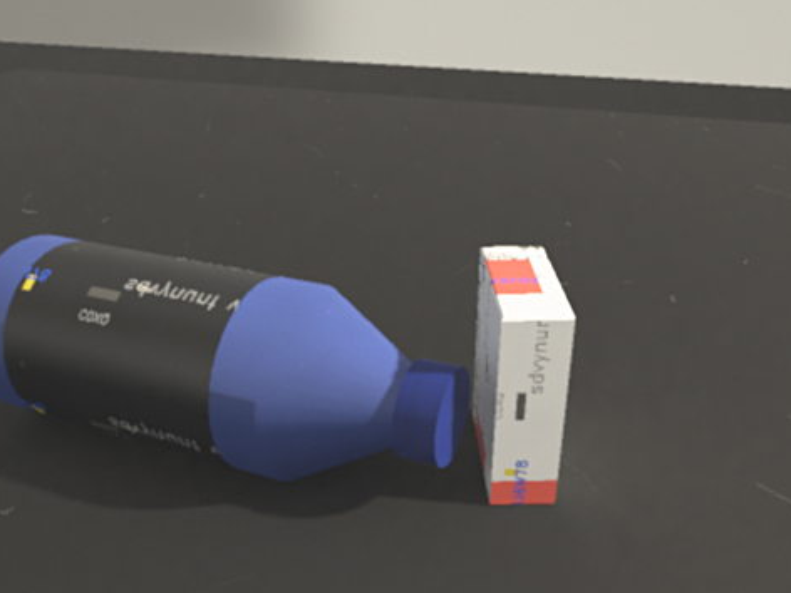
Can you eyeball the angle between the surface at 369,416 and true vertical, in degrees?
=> 13°
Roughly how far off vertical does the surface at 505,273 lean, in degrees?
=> 90°
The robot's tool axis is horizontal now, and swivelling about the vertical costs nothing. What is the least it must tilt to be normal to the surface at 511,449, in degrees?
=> 0°
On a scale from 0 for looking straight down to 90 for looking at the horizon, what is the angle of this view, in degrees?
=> 64°
